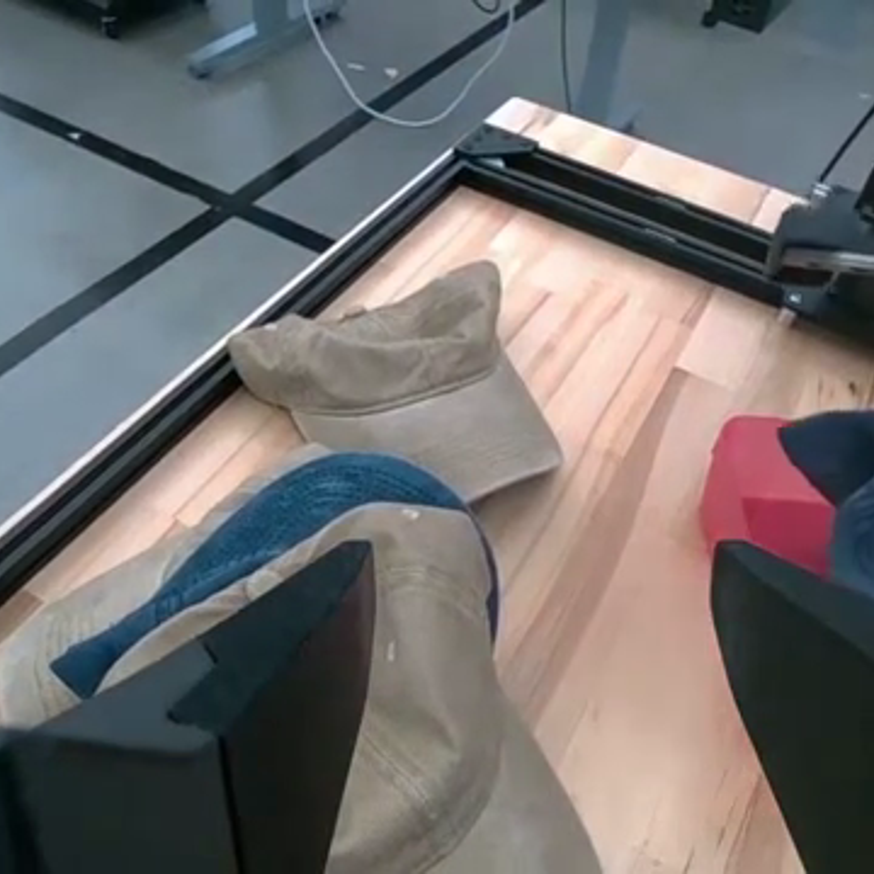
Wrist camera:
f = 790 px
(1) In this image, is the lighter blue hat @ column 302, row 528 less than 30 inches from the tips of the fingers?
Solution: yep
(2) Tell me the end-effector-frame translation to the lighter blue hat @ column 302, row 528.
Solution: left: 3.9 inches, down: 4.6 inches and forward: 10.1 inches
